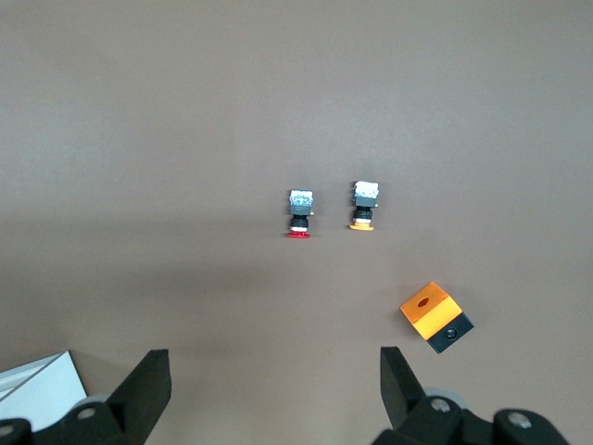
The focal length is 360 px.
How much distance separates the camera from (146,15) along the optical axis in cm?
54.7

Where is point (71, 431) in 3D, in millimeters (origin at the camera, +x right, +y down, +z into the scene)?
(-61, 56, 96)

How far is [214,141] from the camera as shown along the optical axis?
57.4 cm

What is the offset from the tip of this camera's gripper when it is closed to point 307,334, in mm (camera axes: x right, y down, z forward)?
(25, 132, 458)

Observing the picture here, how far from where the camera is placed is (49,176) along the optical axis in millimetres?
587

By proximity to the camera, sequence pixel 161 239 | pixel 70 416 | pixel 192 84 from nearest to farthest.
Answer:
pixel 70 416 < pixel 192 84 < pixel 161 239

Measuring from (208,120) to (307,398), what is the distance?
0.507 metres

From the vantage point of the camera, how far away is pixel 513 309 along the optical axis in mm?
610

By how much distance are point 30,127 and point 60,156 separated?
65 millimetres

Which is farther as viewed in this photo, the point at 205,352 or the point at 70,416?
the point at 205,352

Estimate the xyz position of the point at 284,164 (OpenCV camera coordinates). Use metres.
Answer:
(-0.022, -0.096, 0.578)

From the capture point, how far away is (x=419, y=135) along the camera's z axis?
1.865 feet

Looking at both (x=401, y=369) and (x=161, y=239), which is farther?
(x=161, y=239)

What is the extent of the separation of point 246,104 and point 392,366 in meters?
0.509

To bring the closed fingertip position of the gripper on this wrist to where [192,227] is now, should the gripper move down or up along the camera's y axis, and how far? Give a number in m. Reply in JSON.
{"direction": "up", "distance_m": 0.054}

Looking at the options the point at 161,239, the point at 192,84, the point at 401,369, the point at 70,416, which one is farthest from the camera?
the point at 161,239

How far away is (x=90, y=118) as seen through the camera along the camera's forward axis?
571 millimetres

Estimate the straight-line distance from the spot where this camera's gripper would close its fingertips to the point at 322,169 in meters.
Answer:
0.443

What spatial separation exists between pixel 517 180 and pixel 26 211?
2.668 feet

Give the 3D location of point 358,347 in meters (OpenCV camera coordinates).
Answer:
(0.104, 0.215, 0.625)

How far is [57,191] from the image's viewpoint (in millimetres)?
590

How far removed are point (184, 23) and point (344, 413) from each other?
706 millimetres

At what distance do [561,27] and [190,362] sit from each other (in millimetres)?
808

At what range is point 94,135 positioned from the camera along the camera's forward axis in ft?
1.889

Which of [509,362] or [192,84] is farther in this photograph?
[509,362]

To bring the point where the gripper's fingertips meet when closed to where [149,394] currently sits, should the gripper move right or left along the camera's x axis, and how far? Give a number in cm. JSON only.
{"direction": "left", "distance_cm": 4.4}

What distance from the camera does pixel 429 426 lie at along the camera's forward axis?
0.096m
